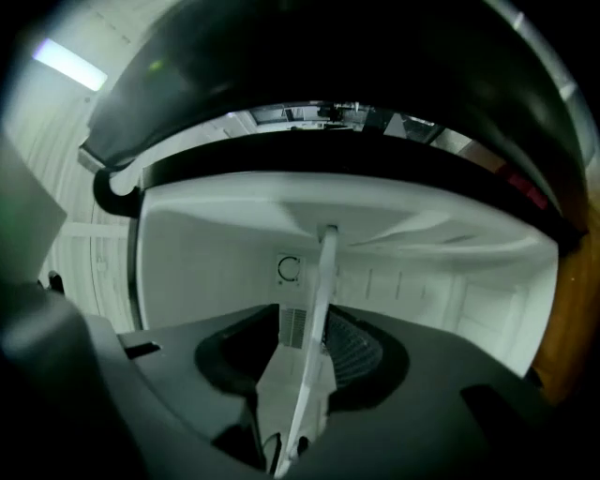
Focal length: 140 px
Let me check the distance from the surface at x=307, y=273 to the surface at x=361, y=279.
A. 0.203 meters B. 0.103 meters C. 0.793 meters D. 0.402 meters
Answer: B.
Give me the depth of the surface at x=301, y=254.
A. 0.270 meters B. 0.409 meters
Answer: A.
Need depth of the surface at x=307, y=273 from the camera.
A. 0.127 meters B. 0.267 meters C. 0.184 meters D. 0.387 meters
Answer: B.
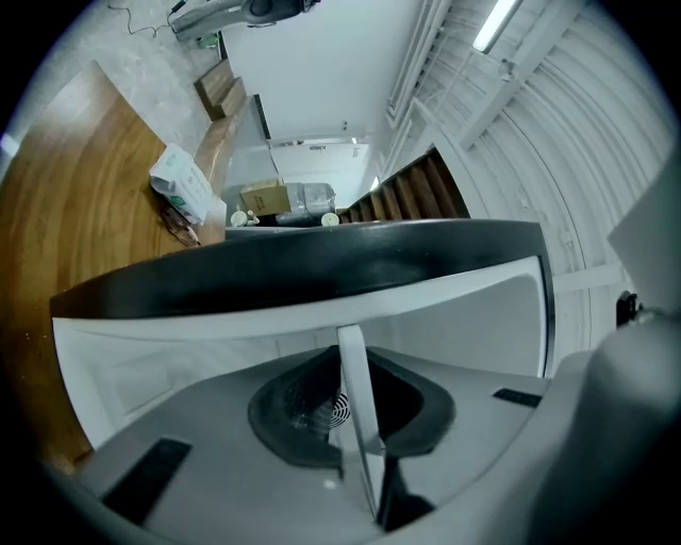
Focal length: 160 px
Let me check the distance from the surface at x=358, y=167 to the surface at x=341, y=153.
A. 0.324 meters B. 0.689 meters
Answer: B.
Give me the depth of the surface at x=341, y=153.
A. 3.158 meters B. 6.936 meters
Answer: A.
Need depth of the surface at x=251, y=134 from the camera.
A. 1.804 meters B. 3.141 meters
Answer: A.
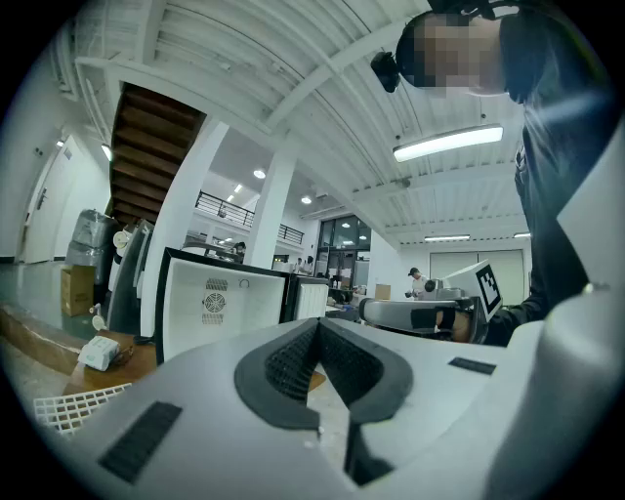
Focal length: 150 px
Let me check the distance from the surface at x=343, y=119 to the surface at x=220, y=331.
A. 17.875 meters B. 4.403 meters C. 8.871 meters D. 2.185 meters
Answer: D.
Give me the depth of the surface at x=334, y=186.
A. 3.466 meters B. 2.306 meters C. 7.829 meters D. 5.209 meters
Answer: B.
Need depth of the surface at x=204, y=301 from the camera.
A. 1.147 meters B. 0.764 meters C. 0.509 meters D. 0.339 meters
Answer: C.
